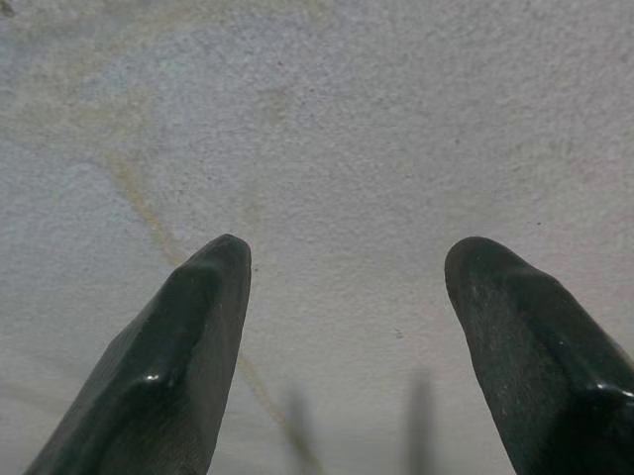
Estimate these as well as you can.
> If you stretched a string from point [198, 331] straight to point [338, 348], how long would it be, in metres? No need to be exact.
0.13 metres
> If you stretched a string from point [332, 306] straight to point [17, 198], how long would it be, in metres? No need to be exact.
0.12 metres
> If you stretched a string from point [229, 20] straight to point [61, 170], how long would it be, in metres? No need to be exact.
0.08 metres
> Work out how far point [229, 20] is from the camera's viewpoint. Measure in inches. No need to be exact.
4 inches
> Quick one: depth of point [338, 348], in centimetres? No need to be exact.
18 centimetres
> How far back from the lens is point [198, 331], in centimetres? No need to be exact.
6 centimetres
